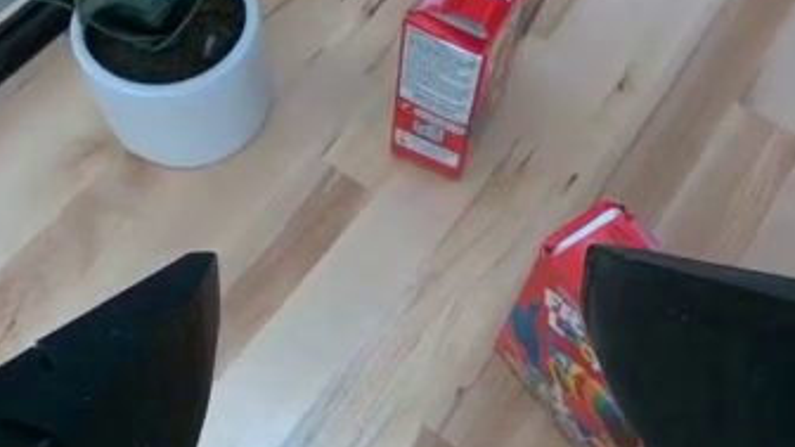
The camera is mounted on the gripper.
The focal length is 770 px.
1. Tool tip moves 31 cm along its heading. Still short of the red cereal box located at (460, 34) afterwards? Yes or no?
No.
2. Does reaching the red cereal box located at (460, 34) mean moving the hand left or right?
right
